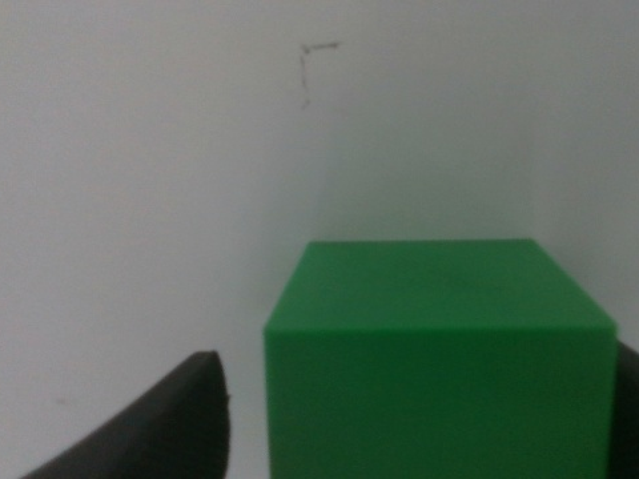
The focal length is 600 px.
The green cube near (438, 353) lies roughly 1 in from the fingertips.
